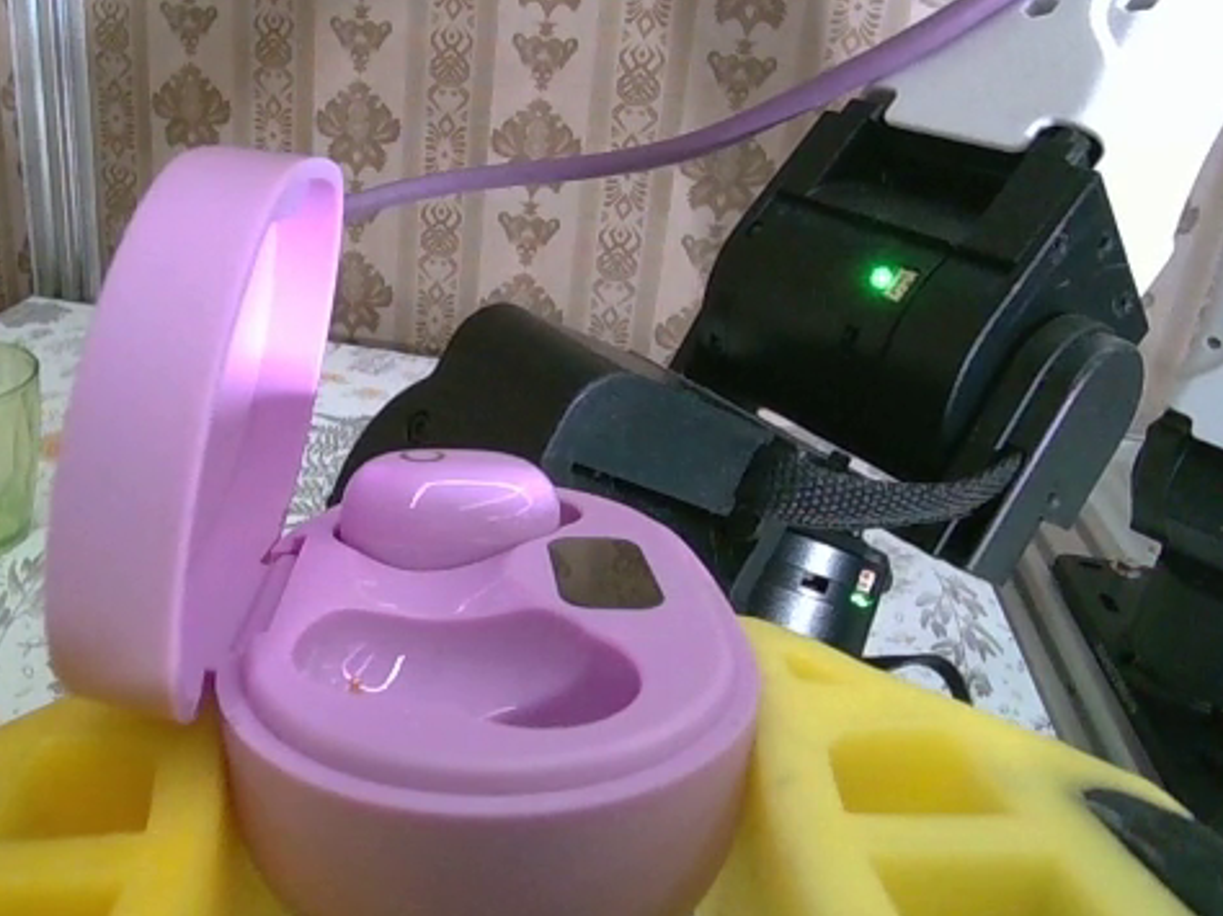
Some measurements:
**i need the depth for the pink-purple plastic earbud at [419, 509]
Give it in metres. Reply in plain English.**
It's roughly 0.086 meters from the lens.

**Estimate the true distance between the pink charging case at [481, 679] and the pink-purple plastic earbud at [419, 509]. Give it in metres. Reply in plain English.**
Around 0.017 meters, point to point.

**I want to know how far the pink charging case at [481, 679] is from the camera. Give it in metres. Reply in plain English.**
It's about 0.074 meters away.

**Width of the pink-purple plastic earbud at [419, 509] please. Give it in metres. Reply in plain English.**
Just about 0.011 meters.

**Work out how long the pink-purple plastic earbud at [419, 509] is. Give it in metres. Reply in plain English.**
I'd put the pink-purple plastic earbud at [419, 509] at 0.020 meters.

